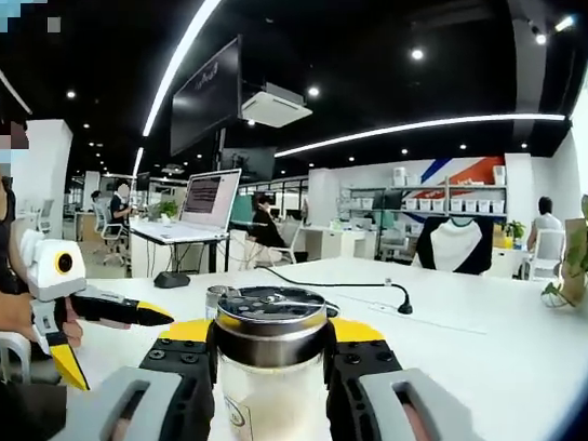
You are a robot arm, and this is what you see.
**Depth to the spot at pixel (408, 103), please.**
Roughly 310.1 centimetres.

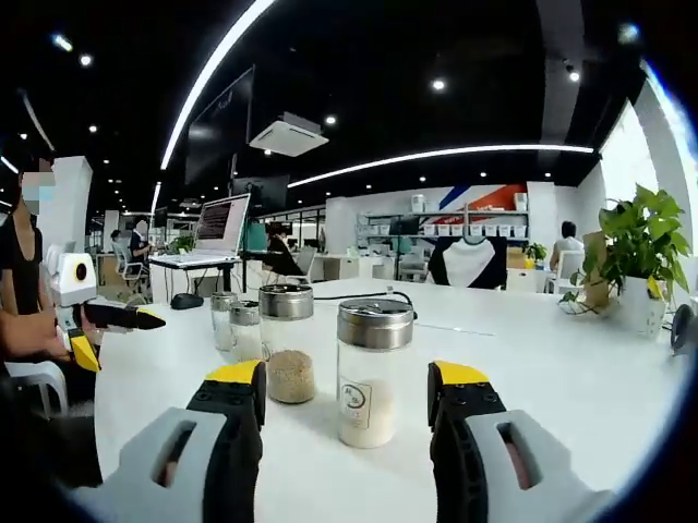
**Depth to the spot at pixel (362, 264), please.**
Roughly 365.3 centimetres.

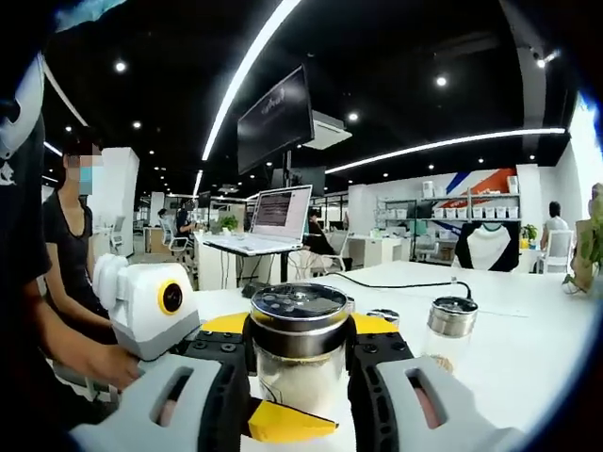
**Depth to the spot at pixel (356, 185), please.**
Roughly 583.1 centimetres.

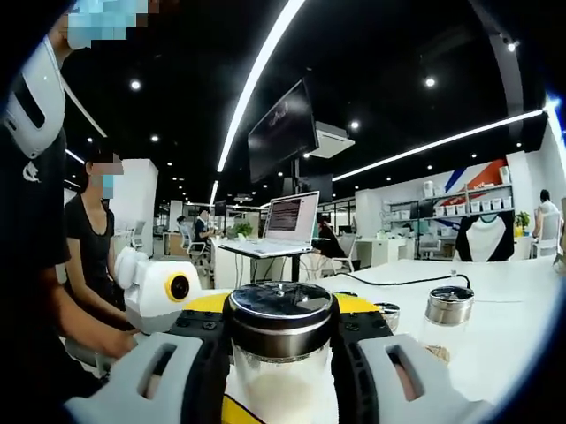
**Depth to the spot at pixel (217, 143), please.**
Roughly 396.5 centimetres.

